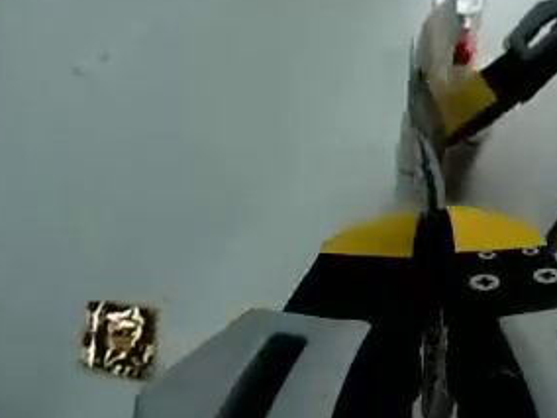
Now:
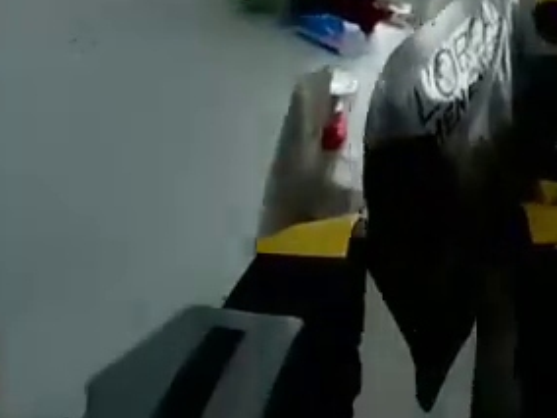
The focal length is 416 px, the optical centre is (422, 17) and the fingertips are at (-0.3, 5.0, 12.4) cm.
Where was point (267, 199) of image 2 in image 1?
[406, 119]
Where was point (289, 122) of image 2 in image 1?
[418, 53]
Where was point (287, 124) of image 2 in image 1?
[416, 55]
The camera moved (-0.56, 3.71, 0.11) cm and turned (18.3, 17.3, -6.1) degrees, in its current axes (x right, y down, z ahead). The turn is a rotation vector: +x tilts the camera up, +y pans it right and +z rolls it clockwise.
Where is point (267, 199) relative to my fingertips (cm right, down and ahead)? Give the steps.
Same point in image 1: (406, 119)
Lens distortion: too large to triangulate
Depth ~ 24.3 cm
Right of the camera ~ -10.2 cm
Down from the camera ~ 12.0 cm
Offset = (right, down, depth) - fingertips = (-10.2, 12.0, 24.3) - (-0.3, 5.0, 12.4) = (-9.9, 7.0, 11.9) cm
Would the fingertips close on that exact spot? no
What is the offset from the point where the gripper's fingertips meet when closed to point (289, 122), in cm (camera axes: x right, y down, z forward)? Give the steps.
Same point in image 1: (418, 53)
Lens distortion: too large to triangulate
Depth ~ 22.8 cm
Right of the camera ~ -7.7 cm
Down from the camera ~ 6.1 cm
Offset = (right, down, depth) - fingertips = (-7.7, 6.1, 22.8) - (-0.3, 5.0, 12.4) = (-7.4, 1.1, 10.4) cm
Would the fingertips close on that exact spot? no
